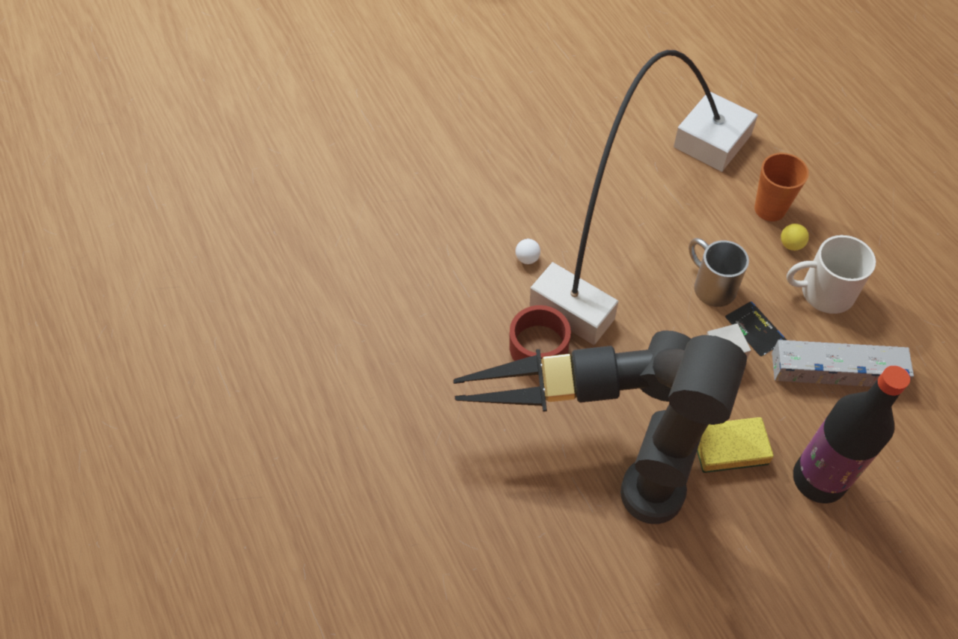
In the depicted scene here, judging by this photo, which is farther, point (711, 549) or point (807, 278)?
point (807, 278)

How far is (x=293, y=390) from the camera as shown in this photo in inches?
56.15

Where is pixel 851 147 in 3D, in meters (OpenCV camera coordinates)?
(0.650, -0.301, 1.658)

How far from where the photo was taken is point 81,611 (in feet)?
4.13

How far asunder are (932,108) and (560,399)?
94.7 centimetres

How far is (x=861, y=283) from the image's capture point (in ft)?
4.65

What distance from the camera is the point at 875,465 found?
4.420 ft

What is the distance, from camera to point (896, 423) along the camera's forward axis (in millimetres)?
1381

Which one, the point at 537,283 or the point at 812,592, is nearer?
the point at 812,592

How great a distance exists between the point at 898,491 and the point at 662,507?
34.1cm

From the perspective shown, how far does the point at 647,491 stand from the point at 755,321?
1.212 ft

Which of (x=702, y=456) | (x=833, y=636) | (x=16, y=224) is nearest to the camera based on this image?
(x=833, y=636)

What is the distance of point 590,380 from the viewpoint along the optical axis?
4.128ft

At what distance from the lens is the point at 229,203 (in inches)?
63.65

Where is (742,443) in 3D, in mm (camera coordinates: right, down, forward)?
(370, 174, 1337)

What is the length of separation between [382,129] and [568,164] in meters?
0.34

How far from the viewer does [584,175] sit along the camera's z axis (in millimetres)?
1635
